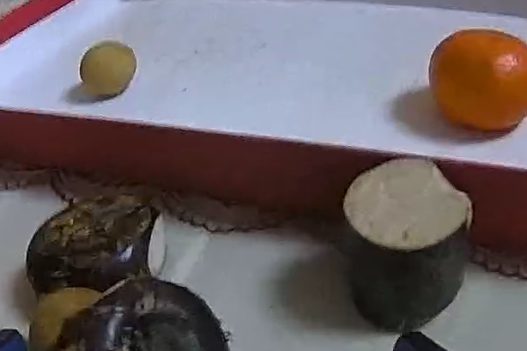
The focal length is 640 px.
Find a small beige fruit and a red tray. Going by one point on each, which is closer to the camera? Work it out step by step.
Small beige fruit: pixel (107, 68), depth ≈ 29.4 cm
Red tray: pixel (230, 156), depth ≈ 20.3 cm
Compare the depths: 20.3 < 29.4
Closer: red tray
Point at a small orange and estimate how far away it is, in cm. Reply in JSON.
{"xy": [485, 81], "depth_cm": 21.5}
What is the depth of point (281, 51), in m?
0.31
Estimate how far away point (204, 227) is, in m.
0.22
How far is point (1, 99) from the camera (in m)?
0.33
